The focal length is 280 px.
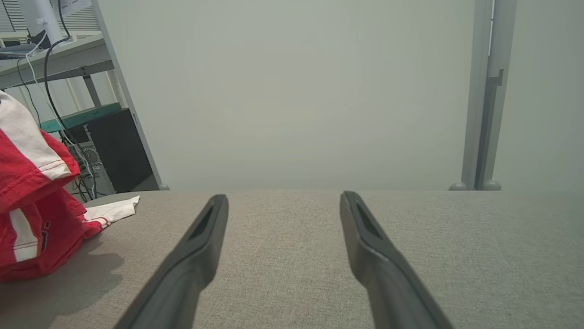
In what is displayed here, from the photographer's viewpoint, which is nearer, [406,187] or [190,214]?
[190,214]

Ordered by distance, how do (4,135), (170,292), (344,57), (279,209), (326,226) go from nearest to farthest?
1. (170,292)
2. (4,135)
3. (326,226)
4. (279,209)
5. (344,57)

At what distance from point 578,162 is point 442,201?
475 mm

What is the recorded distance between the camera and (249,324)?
246mm

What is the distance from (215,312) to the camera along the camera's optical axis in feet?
0.863

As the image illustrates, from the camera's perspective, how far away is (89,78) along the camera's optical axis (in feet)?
5.214

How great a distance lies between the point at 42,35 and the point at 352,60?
126.3 cm

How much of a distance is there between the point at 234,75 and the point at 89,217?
1.585ft

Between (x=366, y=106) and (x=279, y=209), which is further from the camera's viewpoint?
(x=366, y=106)

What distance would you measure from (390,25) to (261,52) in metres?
0.307

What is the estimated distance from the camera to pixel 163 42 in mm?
778

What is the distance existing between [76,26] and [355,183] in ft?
3.887

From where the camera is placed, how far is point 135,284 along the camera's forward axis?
0.313m

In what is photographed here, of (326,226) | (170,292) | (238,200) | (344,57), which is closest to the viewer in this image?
(170,292)

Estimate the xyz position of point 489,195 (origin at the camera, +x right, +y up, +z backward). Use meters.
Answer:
(0.292, -0.046, -0.418)

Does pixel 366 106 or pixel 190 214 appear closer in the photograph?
pixel 190 214

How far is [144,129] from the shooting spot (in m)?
0.919

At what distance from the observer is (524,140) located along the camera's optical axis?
63.7 cm

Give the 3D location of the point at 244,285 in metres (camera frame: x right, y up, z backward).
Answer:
(-0.050, -0.129, -0.289)

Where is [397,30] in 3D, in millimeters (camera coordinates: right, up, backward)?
(228, 289, -621)

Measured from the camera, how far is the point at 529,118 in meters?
0.618

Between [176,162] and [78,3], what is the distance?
676 millimetres

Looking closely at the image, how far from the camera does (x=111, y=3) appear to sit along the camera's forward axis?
773 mm
